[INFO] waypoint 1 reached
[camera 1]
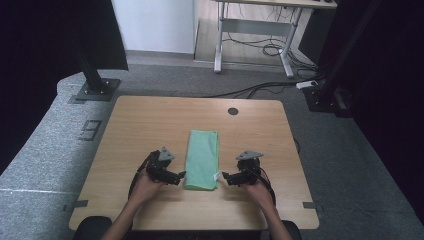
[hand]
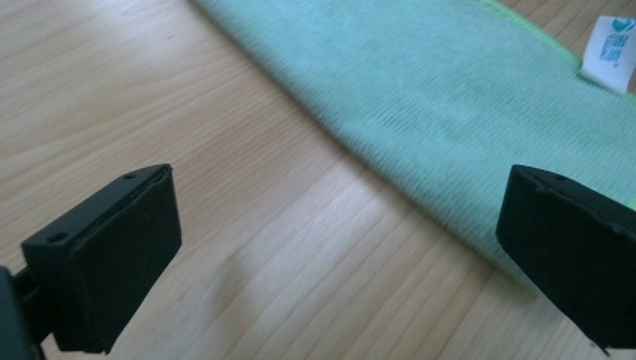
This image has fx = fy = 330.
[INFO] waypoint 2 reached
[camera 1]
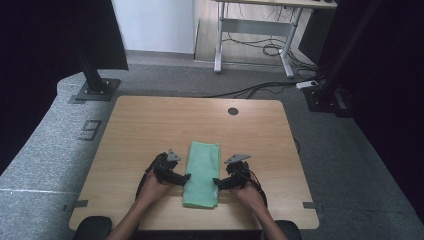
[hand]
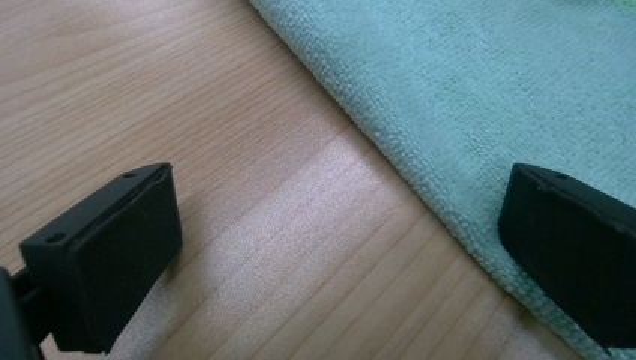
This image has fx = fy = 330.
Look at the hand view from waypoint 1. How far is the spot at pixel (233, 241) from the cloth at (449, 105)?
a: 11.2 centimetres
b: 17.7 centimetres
a
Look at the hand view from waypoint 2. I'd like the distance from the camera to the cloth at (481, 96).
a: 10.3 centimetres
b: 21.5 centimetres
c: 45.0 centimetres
a
